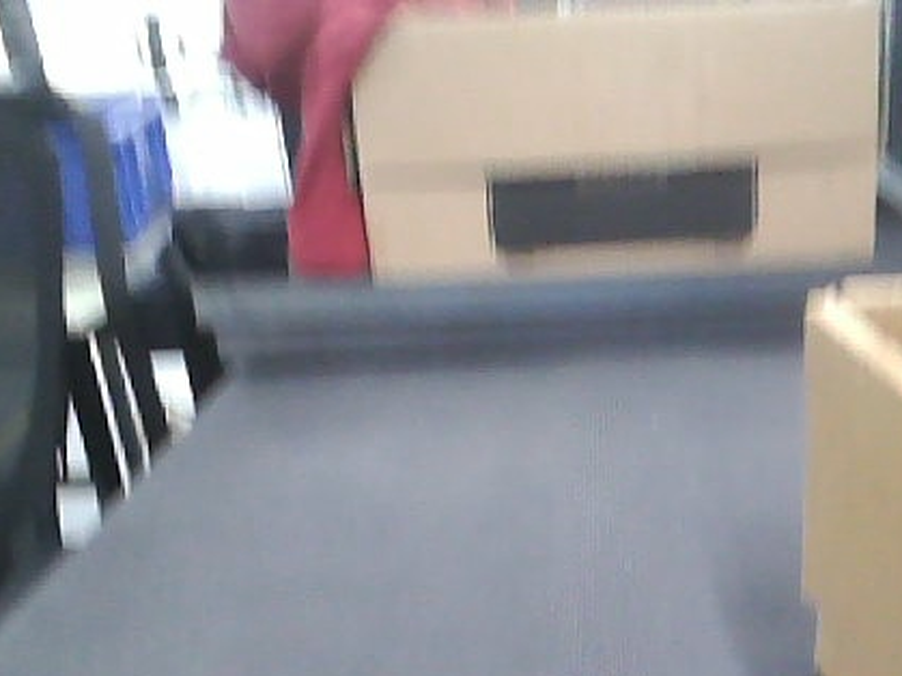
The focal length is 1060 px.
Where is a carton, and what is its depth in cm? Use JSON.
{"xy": [631, 138], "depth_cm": 90.6}
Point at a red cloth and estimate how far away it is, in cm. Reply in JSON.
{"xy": [302, 48], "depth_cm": 91.3}
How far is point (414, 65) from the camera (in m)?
0.883
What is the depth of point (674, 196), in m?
0.923
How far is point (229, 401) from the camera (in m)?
0.913
